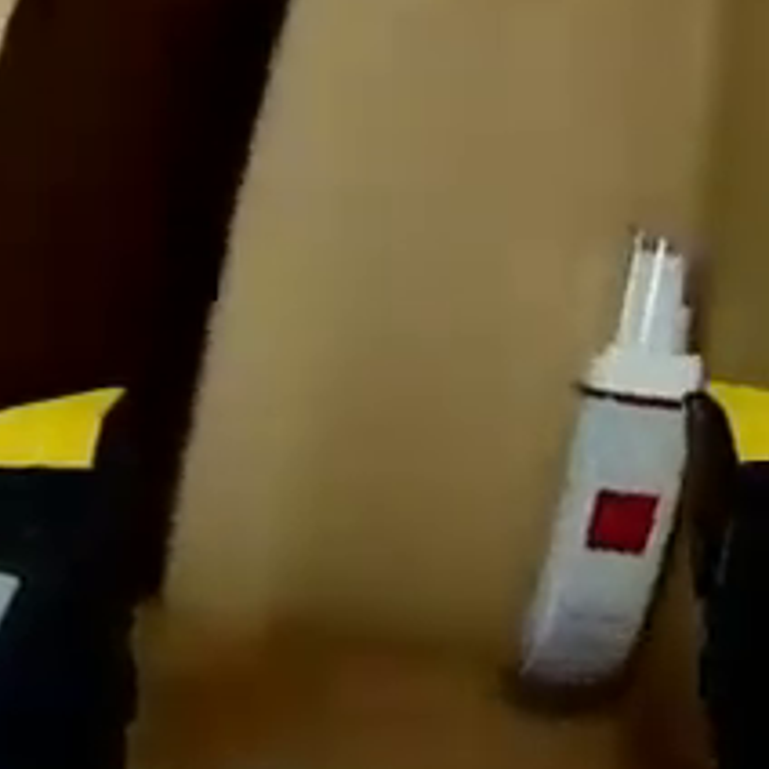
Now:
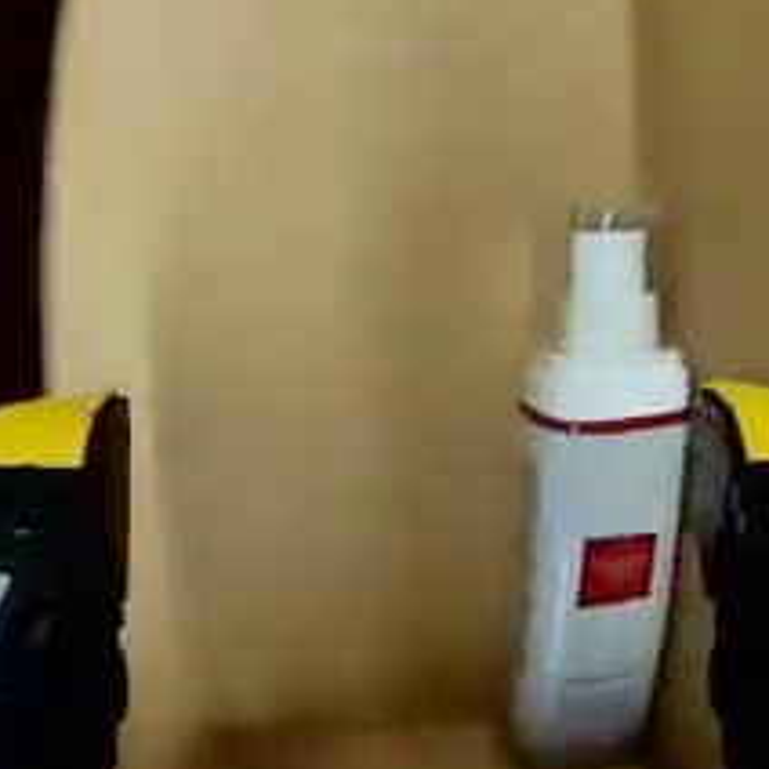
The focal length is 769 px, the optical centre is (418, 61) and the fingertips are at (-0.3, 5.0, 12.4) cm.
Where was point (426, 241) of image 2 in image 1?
[525, 245]
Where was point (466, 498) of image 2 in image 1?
[521, 454]
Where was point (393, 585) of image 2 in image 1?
[448, 516]
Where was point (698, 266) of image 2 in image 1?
[725, 288]
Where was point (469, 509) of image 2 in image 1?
[522, 464]
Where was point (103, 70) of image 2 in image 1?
[300, 98]
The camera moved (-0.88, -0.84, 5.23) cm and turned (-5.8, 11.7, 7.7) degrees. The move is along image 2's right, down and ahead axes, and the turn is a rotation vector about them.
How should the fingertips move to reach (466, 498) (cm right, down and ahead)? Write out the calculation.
Match in image 1: (521, 454)
Lens distortion: noticeable, but triangulation still works here
Corrected for the turn = (521, 454) rotated by (5.8, -11.7, -7.7) degrees = (406, 350)
Disparity in y = 350 - 498 = -148 px
Pixels from centre = 350 - 61 = 289 px
Depth = (focal length * move down - pixels from centre * move ahead) / disparity = (769 * (-0.84) - 289 * 5.23) / (-148) = (-645.96 - 1511.47) / (-148) = -2157.43 / (-148) = 14.6 cm
Right of the camera ≈ 1.0 cm
Down from the camera ≈ 9.4 cm
Offset = (right, down, depth) - fingertips = (1.0, 9.4, 14.6) - (-0.3, 5.0, 12.4) = (1.3, 4.4, 2.2) cm
Would closing now pinch that exact spot? no
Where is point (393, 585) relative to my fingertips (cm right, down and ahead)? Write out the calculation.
Match in image 1: (448, 516)
Lens distortion: too large to triangulate
Depth ≈ 13.3 cm
Right of the camera ≈ -0.5 cm
Down from the camera ≈ 10.9 cm
Offset = (right, down, depth) - fingertips = (-0.5, 10.9, 13.3) - (-0.3, 5.0, 12.4) = (-0.2, 5.9, 0.9) cm
Would closing now pinch that exact spot? no
